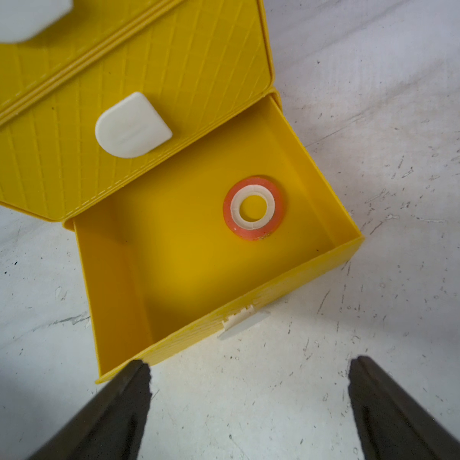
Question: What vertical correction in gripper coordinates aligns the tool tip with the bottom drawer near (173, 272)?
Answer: down: 56 millimetres

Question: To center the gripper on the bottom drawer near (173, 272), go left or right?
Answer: left

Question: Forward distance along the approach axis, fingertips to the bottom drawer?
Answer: 132 millimetres

